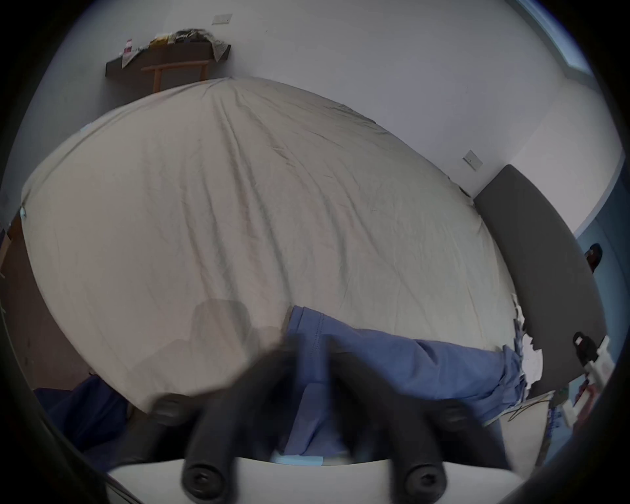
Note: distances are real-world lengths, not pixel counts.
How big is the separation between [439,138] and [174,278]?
1.548 metres

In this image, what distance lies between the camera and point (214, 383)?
0.116 meters

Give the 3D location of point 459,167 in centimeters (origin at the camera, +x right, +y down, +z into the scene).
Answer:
(110.8, -65.5, 105.8)

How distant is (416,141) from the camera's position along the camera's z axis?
3.431 ft

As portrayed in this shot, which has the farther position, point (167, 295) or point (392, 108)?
point (392, 108)

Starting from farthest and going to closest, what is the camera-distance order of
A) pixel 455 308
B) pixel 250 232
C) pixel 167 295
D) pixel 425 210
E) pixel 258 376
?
pixel 425 210 > pixel 455 308 > pixel 250 232 > pixel 167 295 > pixel 258 376

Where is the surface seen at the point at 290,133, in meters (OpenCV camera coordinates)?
(-0.061, -0.298, 0.404)

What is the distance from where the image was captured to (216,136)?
292 mm

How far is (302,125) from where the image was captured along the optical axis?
0.465 m

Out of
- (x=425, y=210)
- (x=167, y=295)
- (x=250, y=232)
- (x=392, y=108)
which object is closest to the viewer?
(x=167, y=295)

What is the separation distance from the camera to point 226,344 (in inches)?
5.45

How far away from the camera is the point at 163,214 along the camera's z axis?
174 mm

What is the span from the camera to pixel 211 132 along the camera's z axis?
0.976 feet

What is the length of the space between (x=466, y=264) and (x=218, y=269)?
22.25 inches

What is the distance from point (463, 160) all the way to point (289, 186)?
1.490m

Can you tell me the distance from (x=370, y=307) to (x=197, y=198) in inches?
10.19

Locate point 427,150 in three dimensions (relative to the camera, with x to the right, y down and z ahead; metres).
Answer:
(0.810, -0.743, 1.066)

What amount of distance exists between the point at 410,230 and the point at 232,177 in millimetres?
346

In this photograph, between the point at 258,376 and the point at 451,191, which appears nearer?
the point at 258,376

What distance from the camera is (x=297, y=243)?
0.739ft

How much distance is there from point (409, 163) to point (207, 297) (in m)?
0.882

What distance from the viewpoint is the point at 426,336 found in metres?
0.223

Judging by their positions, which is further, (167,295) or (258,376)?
(167,295)
